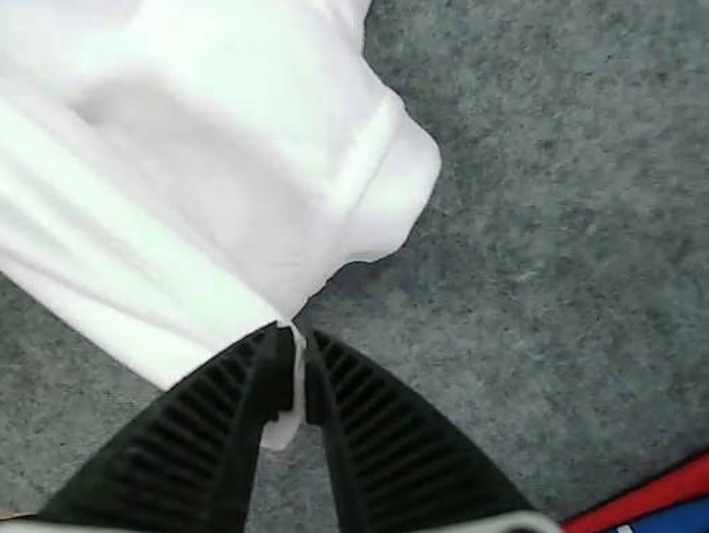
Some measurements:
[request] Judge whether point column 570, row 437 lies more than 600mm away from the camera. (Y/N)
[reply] N
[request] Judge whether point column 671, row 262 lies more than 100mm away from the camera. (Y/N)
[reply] Y
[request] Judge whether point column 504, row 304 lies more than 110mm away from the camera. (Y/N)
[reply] Y
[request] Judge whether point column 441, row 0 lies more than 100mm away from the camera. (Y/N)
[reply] Y
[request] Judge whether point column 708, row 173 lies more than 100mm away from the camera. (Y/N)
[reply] Y
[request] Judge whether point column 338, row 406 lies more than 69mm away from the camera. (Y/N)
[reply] Y
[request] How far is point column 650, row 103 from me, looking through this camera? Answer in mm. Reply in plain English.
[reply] Roughly 221mm.
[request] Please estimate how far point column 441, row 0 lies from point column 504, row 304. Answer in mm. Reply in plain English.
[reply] Around 115mm, point to point.
